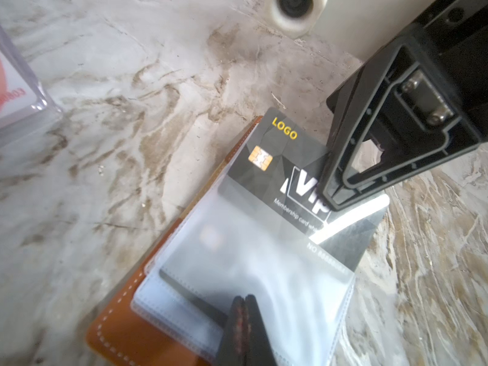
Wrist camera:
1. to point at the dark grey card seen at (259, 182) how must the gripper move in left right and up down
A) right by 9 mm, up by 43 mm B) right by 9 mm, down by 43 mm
A
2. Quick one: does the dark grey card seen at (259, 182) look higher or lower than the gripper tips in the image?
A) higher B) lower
A
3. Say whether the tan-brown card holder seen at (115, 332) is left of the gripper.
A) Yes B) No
A
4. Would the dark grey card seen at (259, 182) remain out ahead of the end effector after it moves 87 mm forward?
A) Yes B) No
B
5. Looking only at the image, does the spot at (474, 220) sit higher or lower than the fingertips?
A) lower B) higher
B
